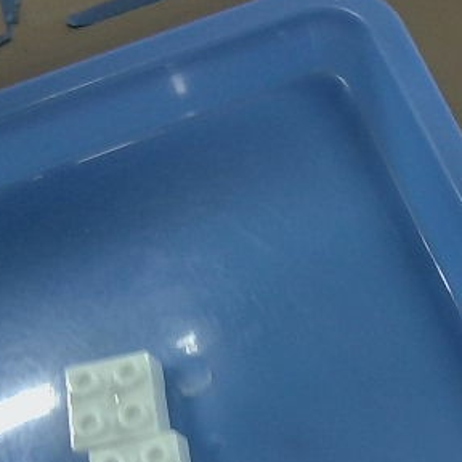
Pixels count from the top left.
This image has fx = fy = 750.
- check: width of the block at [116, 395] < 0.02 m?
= No.
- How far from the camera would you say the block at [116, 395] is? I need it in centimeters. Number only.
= 27.2
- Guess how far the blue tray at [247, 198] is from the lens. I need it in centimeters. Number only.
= 31.7
